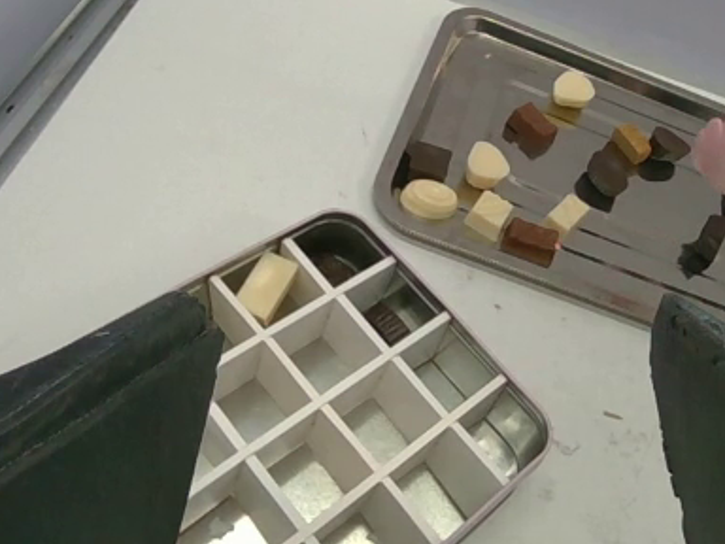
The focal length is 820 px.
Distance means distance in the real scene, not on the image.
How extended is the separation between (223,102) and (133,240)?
13.1 centimetres

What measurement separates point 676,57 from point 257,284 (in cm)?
48.4

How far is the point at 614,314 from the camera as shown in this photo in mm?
538

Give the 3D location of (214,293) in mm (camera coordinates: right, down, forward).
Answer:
(-76, 11, 442)

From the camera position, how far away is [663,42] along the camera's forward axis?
2.345 feet

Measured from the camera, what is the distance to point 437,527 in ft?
1.391

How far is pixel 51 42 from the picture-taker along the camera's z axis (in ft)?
2.062

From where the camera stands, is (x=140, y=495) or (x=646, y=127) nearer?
(x=140, y=495)

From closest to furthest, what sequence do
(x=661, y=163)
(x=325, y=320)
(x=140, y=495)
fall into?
(x=140, y=495), (x=325, y=320), (x=661, y=163)

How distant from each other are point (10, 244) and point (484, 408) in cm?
28.4

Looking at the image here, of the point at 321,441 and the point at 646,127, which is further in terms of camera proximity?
the point at 646,127

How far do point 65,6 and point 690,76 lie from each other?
53.4cm

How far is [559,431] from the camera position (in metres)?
0.482

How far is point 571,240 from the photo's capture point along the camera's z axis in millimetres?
567

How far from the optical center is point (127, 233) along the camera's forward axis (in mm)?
506

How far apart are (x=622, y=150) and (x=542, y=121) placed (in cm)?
6.8

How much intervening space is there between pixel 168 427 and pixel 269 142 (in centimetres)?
45.1

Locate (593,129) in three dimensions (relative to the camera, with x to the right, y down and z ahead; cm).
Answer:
(18.8, -11.6, 64.2)

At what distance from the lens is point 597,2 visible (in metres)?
0.705

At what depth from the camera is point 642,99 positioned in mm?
676

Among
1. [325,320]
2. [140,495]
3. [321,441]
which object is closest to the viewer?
[140,495]

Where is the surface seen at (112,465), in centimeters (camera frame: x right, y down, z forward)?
(-3.2, 2.5, 11.1)
